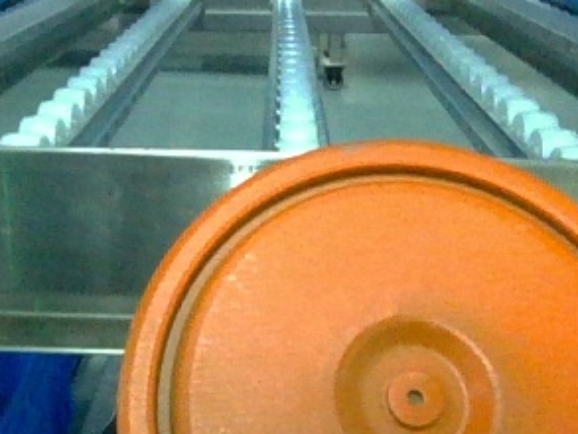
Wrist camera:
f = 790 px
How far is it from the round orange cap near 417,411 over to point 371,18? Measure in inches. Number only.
45.0
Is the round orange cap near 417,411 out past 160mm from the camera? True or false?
false
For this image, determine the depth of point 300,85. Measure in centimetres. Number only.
57.4
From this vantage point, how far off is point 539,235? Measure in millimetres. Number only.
67
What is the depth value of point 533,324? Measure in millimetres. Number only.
67
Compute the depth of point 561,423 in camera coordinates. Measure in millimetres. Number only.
66
